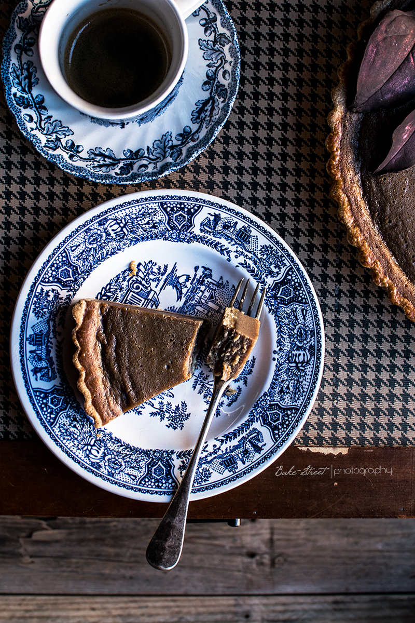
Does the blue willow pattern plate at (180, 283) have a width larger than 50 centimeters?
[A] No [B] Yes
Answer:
[A] No
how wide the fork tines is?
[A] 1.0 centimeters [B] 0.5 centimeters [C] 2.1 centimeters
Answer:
[C] 2.1 centimeters
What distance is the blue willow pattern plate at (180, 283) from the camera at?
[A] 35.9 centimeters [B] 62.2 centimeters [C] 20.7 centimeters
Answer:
[A] 35.9 centimeters
